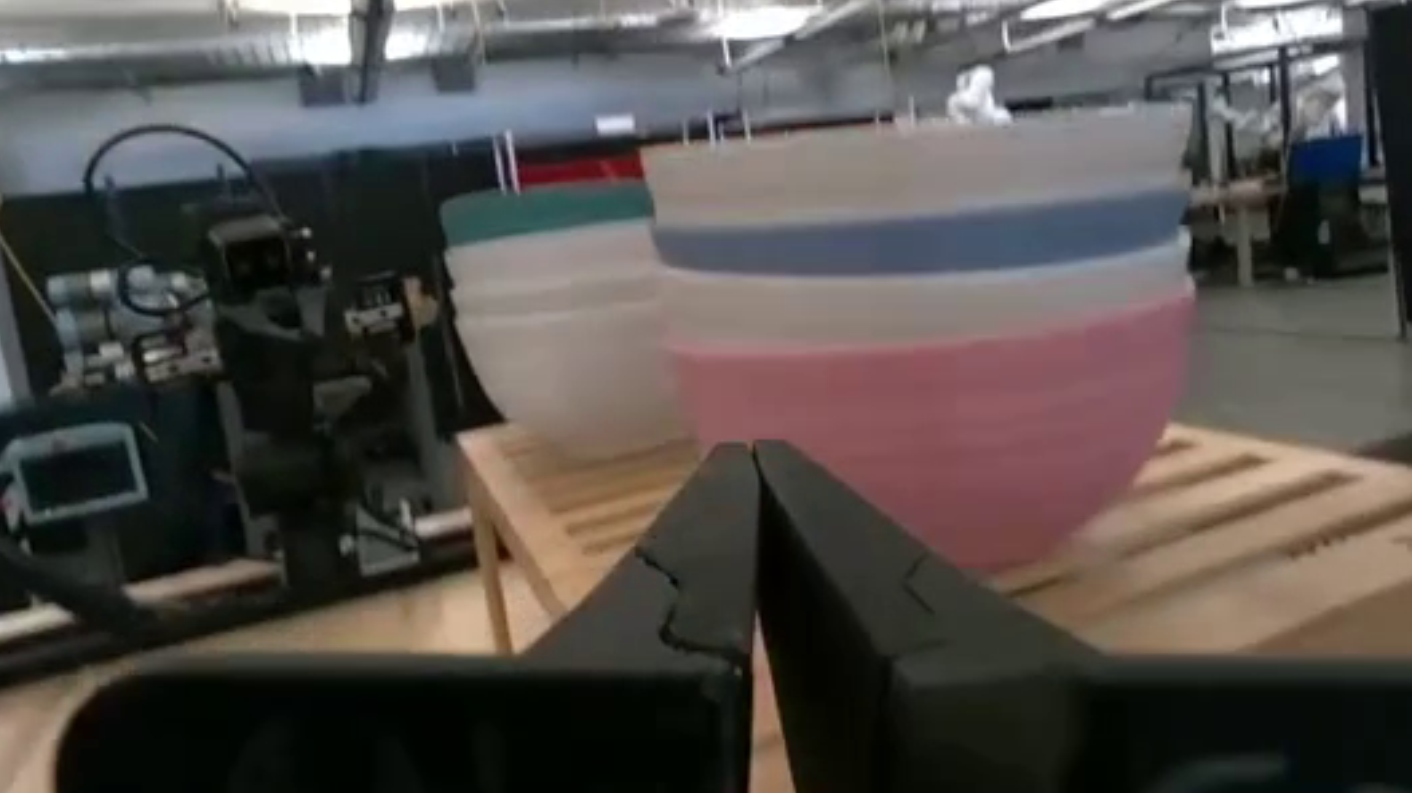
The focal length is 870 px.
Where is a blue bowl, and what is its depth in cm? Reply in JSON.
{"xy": [925, 242], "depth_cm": 19.2}
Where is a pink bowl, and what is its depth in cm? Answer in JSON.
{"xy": [939, 443], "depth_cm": 20.5}
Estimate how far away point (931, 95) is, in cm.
543.8
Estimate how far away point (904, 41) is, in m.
5.387
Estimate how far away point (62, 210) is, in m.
3.679
